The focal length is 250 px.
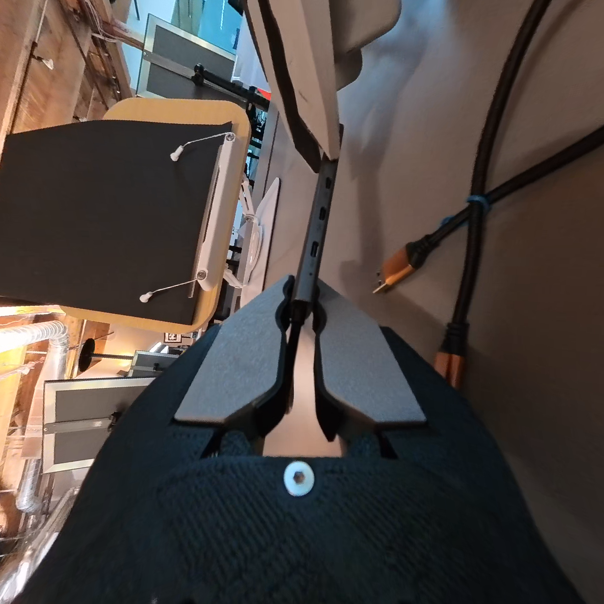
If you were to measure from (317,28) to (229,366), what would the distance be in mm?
140

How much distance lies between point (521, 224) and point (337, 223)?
0.139 metres

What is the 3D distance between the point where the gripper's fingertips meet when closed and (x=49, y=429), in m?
0.862

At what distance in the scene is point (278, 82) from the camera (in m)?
0.146

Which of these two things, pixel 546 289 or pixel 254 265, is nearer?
pixel 546 289

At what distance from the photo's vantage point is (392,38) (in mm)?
186

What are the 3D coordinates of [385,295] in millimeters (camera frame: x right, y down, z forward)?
(47, -3, 144)

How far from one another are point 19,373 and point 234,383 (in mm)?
5939

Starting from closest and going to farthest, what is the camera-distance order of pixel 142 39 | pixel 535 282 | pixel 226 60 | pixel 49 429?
pixel 535 282
pixel 49 429
pixel 226 60
pixel 142 39

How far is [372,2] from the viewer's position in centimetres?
11.5

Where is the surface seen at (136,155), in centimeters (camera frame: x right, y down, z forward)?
(-24.3, -21.5, 37.1)

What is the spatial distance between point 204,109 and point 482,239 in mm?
430

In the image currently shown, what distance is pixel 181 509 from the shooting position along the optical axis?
0.046 meters

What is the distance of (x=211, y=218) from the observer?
0.320 m

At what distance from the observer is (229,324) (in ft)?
0.315

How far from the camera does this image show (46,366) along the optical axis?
4.158 m

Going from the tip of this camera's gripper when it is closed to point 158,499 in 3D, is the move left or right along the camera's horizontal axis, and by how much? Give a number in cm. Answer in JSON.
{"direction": "left", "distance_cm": 2.6}

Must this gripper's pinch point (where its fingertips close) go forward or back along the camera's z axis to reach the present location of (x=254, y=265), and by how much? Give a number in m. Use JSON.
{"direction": "forward", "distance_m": 0.307}

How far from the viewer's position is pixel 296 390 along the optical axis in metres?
0.226

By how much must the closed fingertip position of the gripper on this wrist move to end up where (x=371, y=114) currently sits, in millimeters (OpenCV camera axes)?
(53, -128, 41)

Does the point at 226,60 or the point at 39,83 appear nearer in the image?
the point at 226,60

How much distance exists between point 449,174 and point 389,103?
9.4 centimetres

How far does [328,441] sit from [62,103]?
6.378 metres

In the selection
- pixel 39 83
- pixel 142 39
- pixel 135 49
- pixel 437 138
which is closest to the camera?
pixel 437 138

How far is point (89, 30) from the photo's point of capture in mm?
4247

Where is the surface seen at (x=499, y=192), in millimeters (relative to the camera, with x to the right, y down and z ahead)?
(70, -39, 90)

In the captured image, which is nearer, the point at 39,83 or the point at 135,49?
the point at 39,83
